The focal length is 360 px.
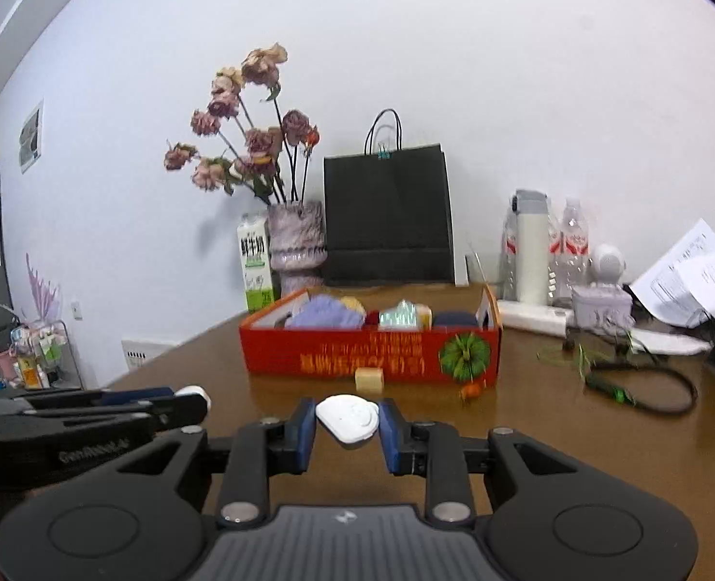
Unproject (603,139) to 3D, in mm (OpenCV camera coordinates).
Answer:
(514, -327, 578)

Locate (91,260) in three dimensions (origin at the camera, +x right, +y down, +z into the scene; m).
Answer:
(-1.093, -0.147, 1.187)

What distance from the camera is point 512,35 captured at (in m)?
0.588

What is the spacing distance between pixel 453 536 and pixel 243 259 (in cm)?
82.0

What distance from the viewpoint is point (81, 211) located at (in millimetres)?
1159

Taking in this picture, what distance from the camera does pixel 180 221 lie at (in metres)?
0.981

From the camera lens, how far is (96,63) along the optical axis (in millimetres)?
999

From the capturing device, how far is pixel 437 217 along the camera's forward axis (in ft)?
2.128

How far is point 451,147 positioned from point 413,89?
0.156m

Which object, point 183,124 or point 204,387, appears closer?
point 204,387

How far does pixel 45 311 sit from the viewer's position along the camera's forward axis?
4.705ft

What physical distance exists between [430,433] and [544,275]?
57.7 centimetres

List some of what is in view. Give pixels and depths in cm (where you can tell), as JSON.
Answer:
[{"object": "flat white rounded case", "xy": [348, 420]}, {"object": "open red cardboard box", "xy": [371, 355], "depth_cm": 40.5}, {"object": "small tan cube", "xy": [370, 379], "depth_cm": 39.3}, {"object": "cable", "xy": [647, 388]}]

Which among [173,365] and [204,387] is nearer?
[204,387]

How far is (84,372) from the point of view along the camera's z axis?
1.398 m

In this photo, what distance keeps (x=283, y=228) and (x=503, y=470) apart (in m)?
0.716

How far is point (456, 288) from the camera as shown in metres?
0.575

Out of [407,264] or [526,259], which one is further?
[407,264]
